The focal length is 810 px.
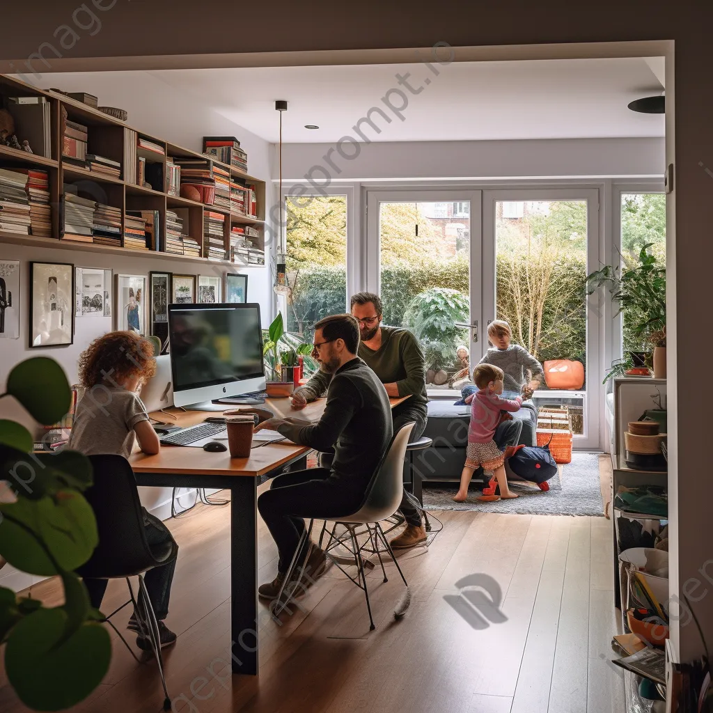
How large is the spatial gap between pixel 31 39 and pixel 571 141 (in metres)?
5.26

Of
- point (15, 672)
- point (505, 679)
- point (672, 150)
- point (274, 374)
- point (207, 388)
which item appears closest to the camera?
point (15, 672)

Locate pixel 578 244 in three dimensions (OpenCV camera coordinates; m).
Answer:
(1.96, -0.99, 7.18)

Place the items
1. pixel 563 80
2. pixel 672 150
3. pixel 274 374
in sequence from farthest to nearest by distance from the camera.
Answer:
pixel 274 374, pixel 563 80, pixel 672 150

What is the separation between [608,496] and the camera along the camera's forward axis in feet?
18.4

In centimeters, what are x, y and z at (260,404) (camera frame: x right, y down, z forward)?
(-50, 25, 418)

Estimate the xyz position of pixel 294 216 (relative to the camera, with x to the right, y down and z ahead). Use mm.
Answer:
(-567, -1269, 7391)

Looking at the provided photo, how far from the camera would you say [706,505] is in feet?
7.67

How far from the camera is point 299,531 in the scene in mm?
3607

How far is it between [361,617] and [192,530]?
160 cm

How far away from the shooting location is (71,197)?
372 centimetres

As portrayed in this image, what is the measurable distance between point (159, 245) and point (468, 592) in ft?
8.29

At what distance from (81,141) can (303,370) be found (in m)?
3.35

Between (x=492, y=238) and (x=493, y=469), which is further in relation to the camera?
(x=492, y=238)

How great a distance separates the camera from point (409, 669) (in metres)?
2.91

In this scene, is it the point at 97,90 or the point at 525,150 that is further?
the point at 525,150

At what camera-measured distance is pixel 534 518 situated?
5.05m

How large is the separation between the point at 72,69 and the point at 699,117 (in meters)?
1.99

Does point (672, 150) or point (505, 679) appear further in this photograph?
point (505, 679)

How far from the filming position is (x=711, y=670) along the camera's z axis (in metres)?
2.34

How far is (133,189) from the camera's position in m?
4.35

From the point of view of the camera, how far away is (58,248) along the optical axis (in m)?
3.96

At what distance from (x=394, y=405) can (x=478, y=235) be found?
3.49m
